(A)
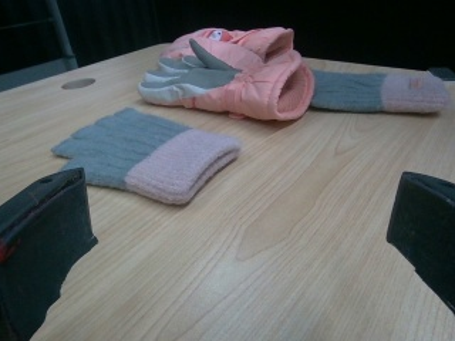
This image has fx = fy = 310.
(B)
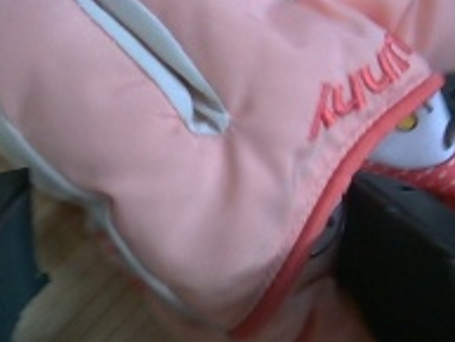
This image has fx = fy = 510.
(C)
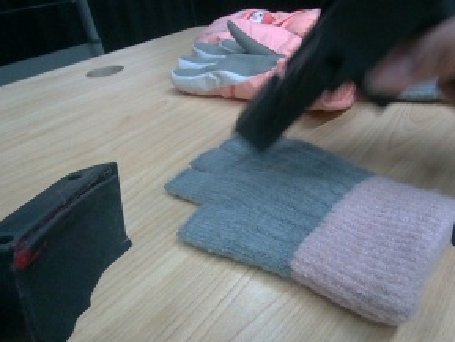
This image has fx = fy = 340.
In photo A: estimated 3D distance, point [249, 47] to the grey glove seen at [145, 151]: 22 centimetres
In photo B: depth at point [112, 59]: 9 centimetres
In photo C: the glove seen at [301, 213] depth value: 18 centimetres
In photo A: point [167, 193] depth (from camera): 21 centimetres
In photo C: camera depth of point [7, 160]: 29 centimetres
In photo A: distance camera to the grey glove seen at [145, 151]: 25 centimetres
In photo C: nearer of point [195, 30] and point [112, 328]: Point [112, 328]
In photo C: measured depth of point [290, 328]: 14 centimetres
